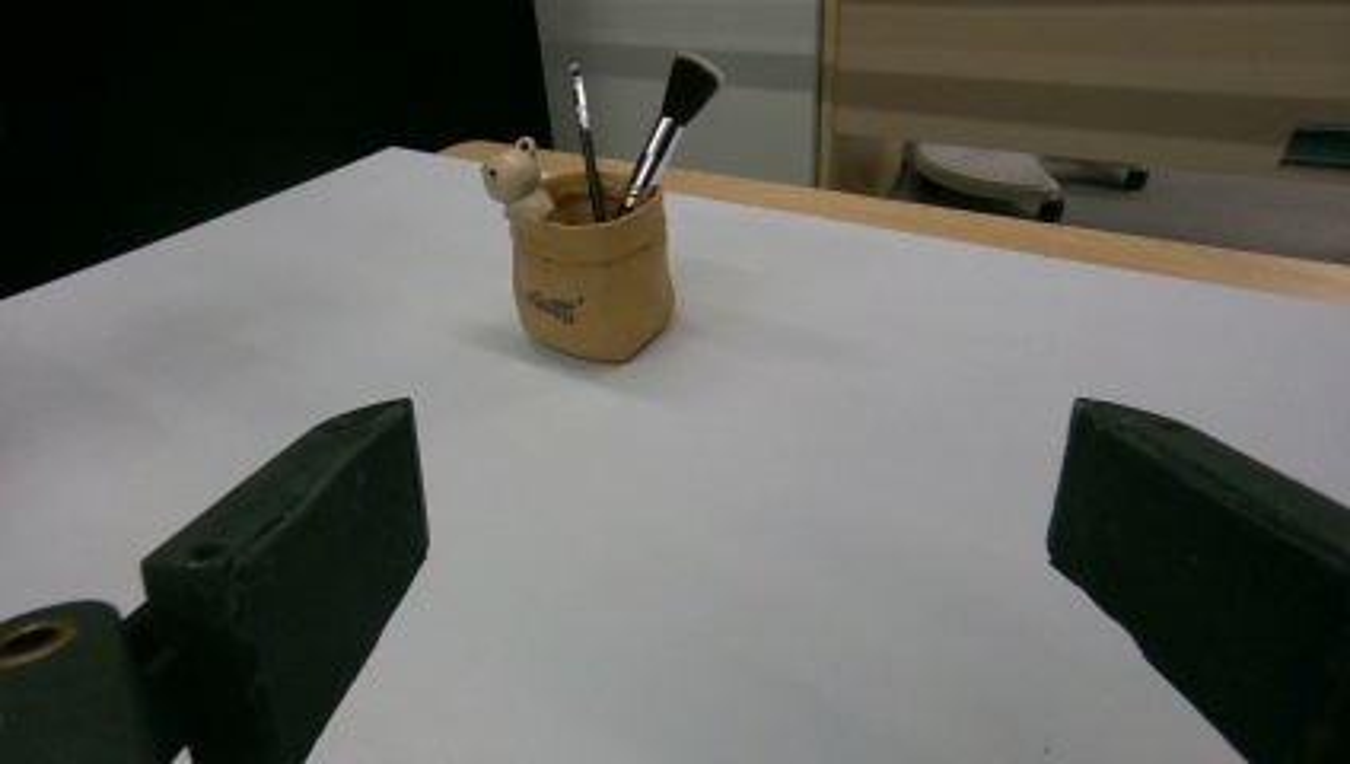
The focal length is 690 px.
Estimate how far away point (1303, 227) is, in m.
1.672
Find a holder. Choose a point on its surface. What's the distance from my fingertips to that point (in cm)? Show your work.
Where the fingertips would meet: pixel (728, 421), depth ≈ 11.2 cm
Holder: pixel (590, 288), depth ≈ 32.8 cm
Ahead = object depth - fingertip depth = 32.8 - 11.2 = 21.6 cm
Right of the fingertips ≈ -4.8 cm
Down from the fingertips ≈ -5.1 cm
Straight-line distance = √(ahead² + right² + down²) = √(21.6² + (-4.8)² + (-5.1)²) = 22.7 cm
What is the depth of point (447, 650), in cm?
22.8
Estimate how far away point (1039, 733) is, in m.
0.191
